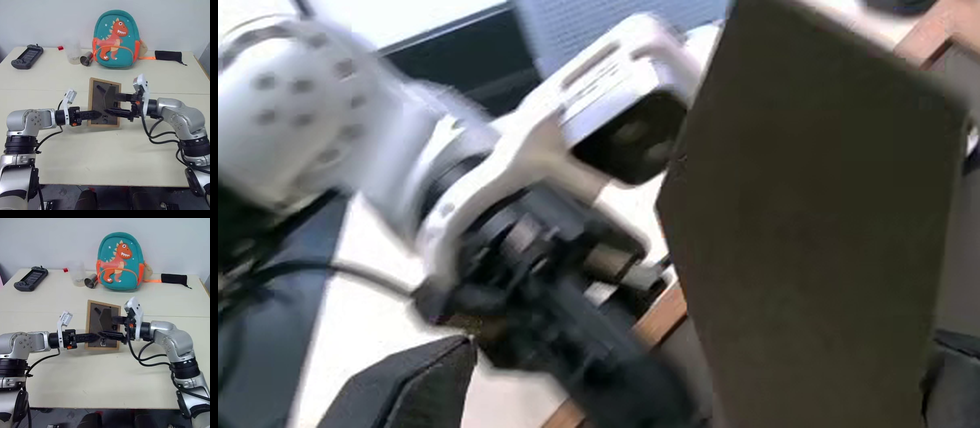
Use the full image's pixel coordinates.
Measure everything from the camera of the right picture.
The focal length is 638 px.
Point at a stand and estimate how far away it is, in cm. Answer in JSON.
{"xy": [813, 274], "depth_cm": 9.8}
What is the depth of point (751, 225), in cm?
9.9
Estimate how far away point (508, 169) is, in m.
0.206
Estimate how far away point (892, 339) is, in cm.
9.6
